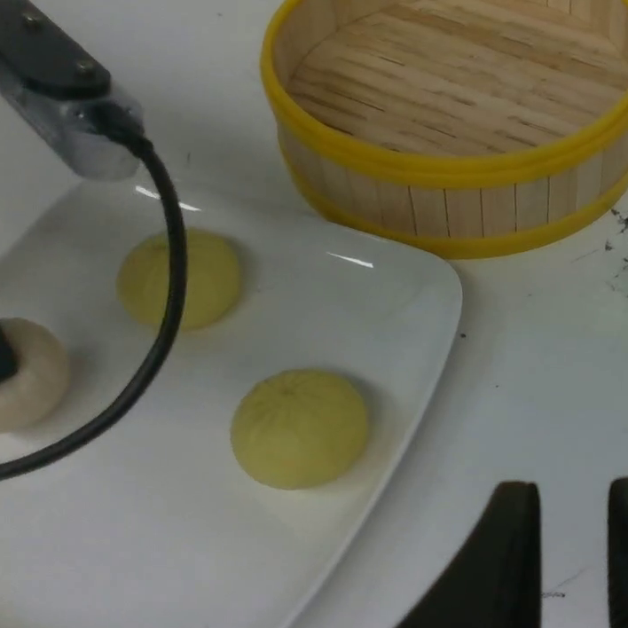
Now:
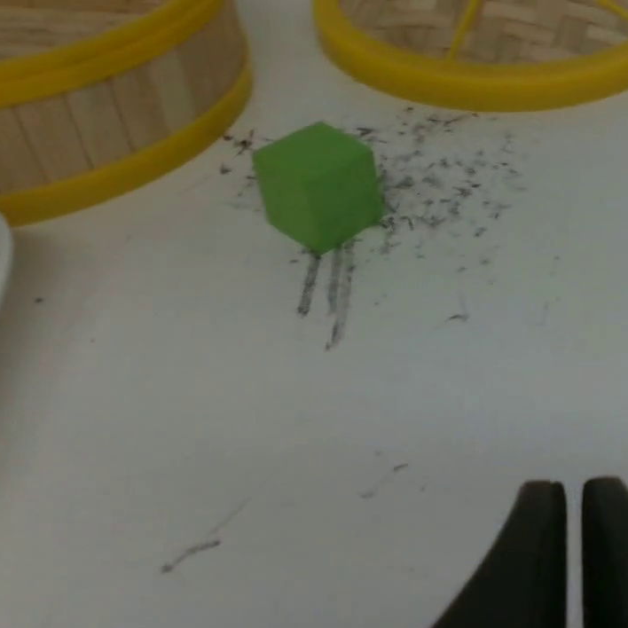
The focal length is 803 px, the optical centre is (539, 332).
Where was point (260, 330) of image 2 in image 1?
[613, 418]
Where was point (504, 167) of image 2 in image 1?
out of view
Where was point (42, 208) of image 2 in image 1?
[473, 252]
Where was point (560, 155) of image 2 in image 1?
out of view
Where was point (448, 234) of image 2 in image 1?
out of view
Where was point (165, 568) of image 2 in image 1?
hidden
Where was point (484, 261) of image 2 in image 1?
out of view
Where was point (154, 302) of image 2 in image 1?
[541, 366]
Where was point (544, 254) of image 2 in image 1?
out of view
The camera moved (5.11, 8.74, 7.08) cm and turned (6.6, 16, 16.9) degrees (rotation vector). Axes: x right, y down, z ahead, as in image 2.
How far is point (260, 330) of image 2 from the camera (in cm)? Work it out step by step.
Match in image 1: (613, 418)
Lens distortion: small
With the camera's turn undone = (613, 418) rotated by (-6.6, -16, -16.9) degrees = (426, 521)
Shift in y = 521 − 330 = 191 px
Pixels from centre = 521 − 332 = 189 px
Depth = (focal length × move down − pixels from centre × move ahead) ÷ shift = (803 × 8.74 − 189 × 7.08) ÷ 191 = (7018.22 − 1338.12) ÷ 191 = 5680.1 ÷ 191 = 29.7 cm
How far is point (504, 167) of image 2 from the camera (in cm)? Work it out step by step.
Match in image 1: out of view, so can't triangulate
Estimated depth ≈ 38.1 cm
